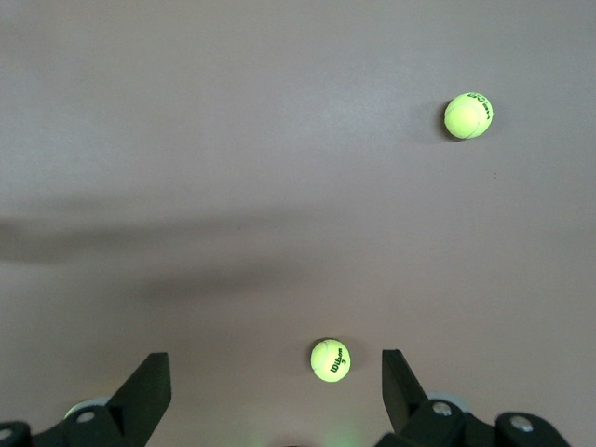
[request] Estimate the distance that separates point 477,213 and point 474,62. In inches, please. A rough figure will do.
[reply] 9in
[request] I'd like the distance from the camera to point 474,62. In inches, please. A rough figure will do.
[reply] 22in
[request] Where along the depth axis is point 477,213, counting from the camera, in inches? A rough figure will do.
[reply] 24in
[request] Is point 498,150 less than 10in from the camera?
[reply] no
[request] Is point 448,139 at less than 10in from the camera?
[reply] no
[request] Camera distance of point 82,30, in inches? A rough figure will do.
[reply] 22in
